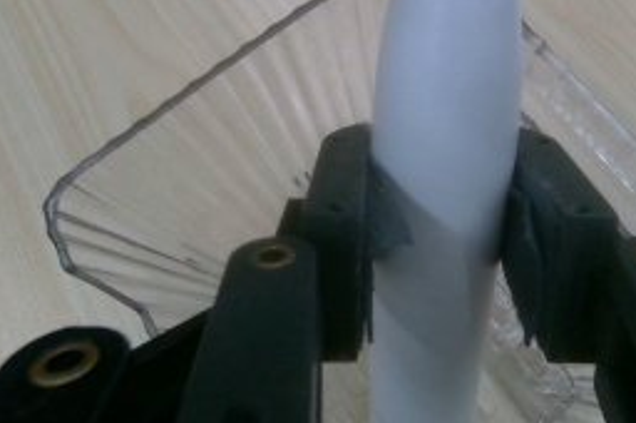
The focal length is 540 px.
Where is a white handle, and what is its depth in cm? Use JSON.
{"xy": [448, 118], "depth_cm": 8.1}
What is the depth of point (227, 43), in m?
0.24
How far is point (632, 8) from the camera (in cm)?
23.4
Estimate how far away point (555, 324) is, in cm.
7.7
